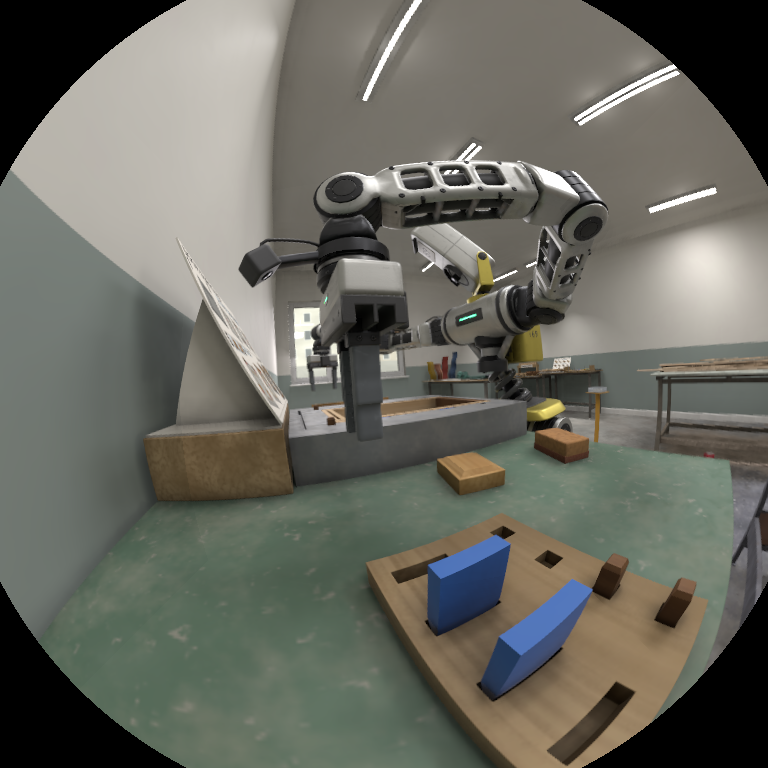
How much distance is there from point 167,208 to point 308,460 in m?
0.489

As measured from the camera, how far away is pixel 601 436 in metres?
2.435

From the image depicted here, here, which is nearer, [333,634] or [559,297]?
[333,634]

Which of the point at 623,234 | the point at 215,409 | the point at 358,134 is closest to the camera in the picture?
the point at 215,409

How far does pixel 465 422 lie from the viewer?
40.8 centimetres

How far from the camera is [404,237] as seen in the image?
11.343 ft

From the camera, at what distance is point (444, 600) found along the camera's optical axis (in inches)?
3.01

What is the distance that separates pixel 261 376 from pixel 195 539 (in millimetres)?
291

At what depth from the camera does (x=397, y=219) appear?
218 millimetres

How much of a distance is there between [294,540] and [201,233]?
2.229 ft

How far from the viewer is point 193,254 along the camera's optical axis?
42.8 centimetres

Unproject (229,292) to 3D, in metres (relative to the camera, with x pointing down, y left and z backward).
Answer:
(-0.344, 0.582, -0.819)

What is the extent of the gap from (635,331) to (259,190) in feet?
17.288

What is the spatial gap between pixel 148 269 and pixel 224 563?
405 millimetres

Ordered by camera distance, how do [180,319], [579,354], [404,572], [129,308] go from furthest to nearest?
[579,354] > [180,319] > [129,308] > [404,572]

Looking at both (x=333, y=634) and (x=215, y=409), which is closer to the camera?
(x=333, y=634)

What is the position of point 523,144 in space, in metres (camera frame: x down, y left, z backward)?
(-2.207, -1.286, -1.415)

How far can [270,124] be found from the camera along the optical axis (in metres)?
1.020

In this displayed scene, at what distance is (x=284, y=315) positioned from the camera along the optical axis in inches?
164.92

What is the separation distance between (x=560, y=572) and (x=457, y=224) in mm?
3897

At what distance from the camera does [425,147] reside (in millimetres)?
1648

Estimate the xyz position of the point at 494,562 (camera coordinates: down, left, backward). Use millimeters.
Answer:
(75, -47, -85)
